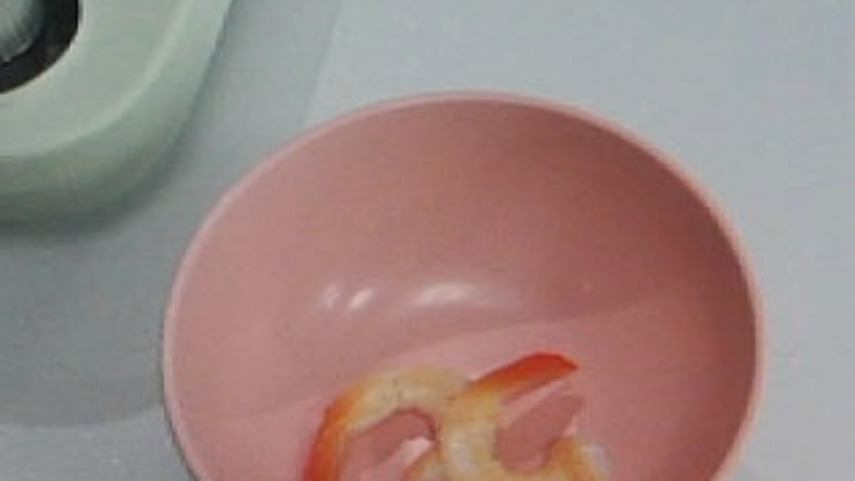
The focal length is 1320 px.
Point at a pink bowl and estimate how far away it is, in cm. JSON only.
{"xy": [469, 232], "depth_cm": 34.2}
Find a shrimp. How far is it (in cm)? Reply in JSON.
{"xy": [420, 388], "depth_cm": 33.6}
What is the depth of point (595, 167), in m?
0.32
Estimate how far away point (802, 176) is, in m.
0.39
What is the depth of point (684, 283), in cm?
31.9
